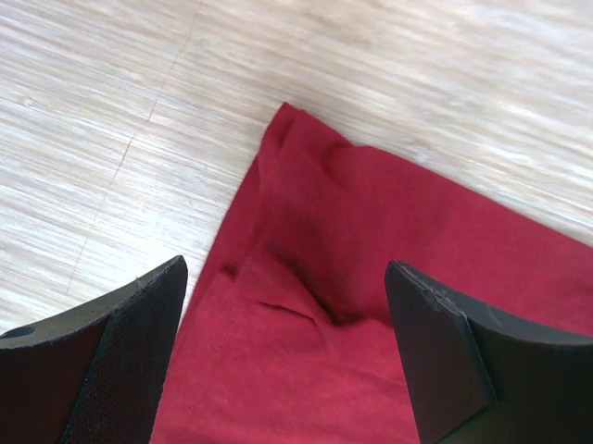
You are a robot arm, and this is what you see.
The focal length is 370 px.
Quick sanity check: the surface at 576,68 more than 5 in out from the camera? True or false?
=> true
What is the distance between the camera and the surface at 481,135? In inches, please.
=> Maybe 7.6 in.
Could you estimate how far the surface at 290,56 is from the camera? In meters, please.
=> I'd estimate 0.193 m.
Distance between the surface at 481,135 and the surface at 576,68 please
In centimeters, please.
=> roughly 5.7 cm
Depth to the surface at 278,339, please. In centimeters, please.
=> Maybe 20.8 cm.
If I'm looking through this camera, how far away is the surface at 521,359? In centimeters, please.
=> About 6.5 cm.
